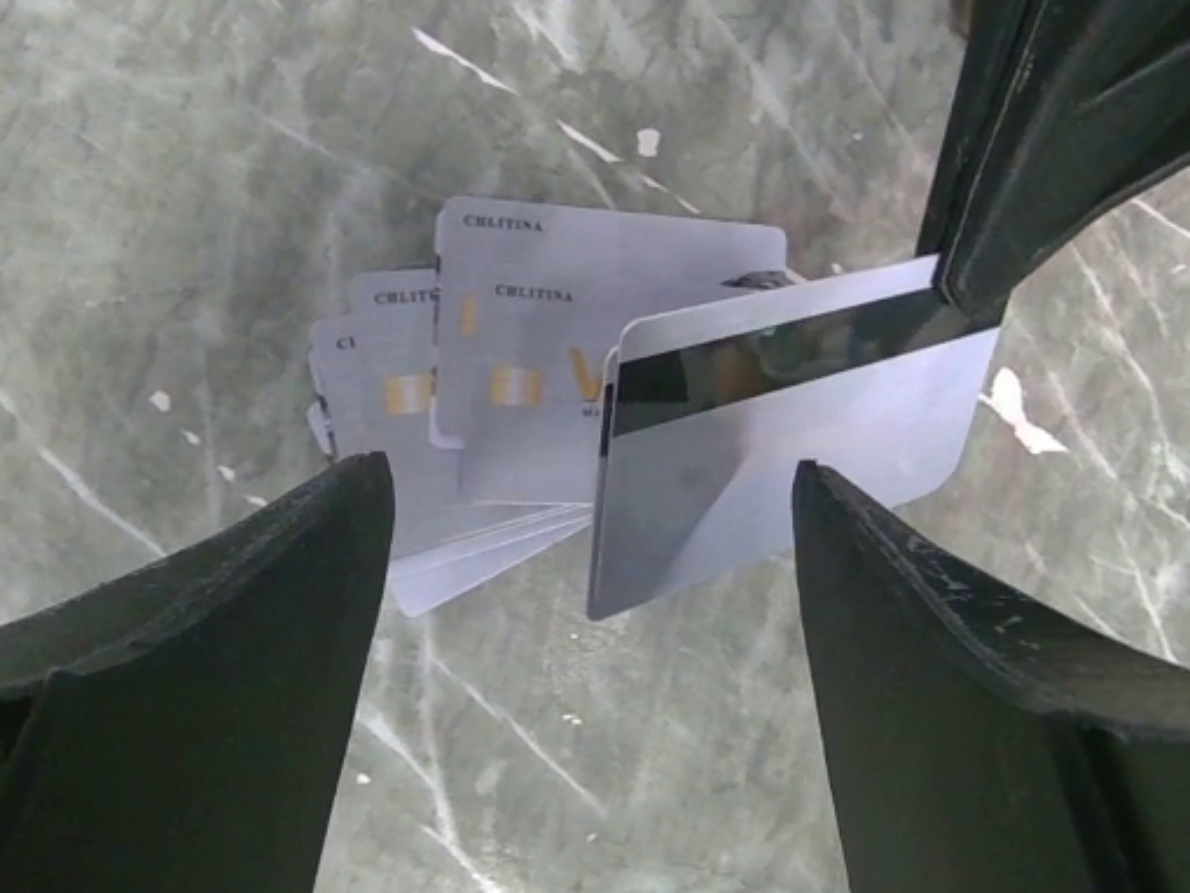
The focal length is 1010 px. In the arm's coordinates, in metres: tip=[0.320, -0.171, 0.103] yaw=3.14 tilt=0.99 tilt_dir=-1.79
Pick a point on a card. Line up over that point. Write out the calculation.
Card: at (821, 372)
Spot straight below the gripper: (583, 483)
Offset right in the picture ≈ 0.041 m
Offset up in the picture ≈ 0.018 m
Picture right, in the arm's axes = (cos(yaw), sin(yaw)) = (cos(3.14), sin(3.14)) = (-1.000, 0.002)
Picture up, in the arm's axes = (-sin(yaw), cos(yaw)) = (-0.002, -1.000)
Move = offset right · picture right + offset up · picture up = 0.041 · (-1.000, 0.002) + 0.018 · (-0.002, -1.000) = (-0.041, -0.018) m
Target = tip + move = (0.320, -0.171) + (-0.041, -0.018) = (0.279, -0.189) m
Distance to move = √((-0.041)² + (-0.018)²) = 0.045 m
Lined up already (within 0.02 m)? 0.045 ≥ 0.02, so no
